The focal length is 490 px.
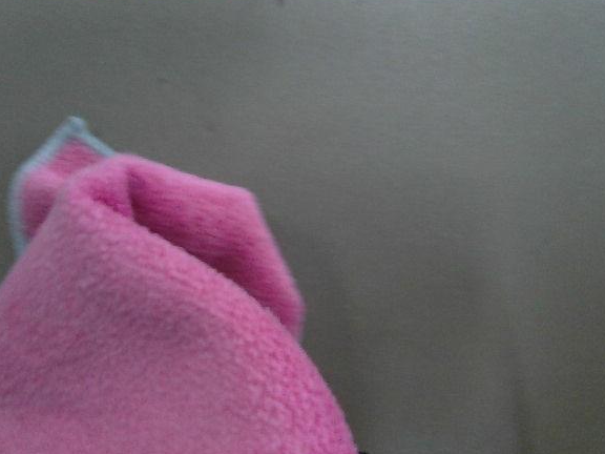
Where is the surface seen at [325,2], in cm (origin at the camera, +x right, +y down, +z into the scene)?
(0.9, -9.3, 20.0)

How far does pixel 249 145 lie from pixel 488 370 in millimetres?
130

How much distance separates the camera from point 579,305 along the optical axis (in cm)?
19.3

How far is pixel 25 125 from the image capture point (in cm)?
19.3

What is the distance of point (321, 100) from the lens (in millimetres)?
197

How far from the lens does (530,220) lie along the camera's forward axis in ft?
0.641

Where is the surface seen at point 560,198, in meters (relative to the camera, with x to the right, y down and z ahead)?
(0.104, -0.012, 0.196)

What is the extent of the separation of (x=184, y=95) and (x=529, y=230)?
149 millimetres

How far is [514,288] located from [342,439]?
4.01 inches

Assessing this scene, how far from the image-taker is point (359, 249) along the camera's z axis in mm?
193

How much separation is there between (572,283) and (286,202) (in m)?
0.119

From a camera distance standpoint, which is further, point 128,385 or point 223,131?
point 223,131

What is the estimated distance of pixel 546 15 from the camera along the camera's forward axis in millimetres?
202

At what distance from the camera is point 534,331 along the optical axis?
0.192 metres

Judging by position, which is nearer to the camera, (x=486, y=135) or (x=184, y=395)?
(x=184, y=395)

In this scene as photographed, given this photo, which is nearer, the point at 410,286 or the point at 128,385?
the point at 128,385

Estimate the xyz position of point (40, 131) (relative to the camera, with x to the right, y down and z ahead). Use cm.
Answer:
(-10.5, -3.8, 19.3)

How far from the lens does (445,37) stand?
7.87 inches

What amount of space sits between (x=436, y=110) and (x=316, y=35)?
0.058 metres

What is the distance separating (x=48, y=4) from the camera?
197 millimetres

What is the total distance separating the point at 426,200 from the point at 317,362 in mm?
77
